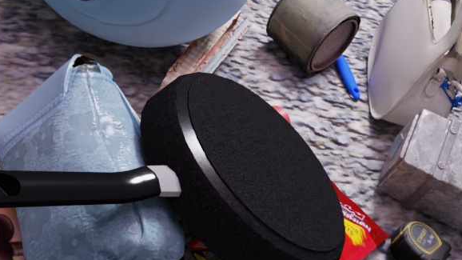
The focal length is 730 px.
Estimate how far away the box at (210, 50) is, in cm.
80.5
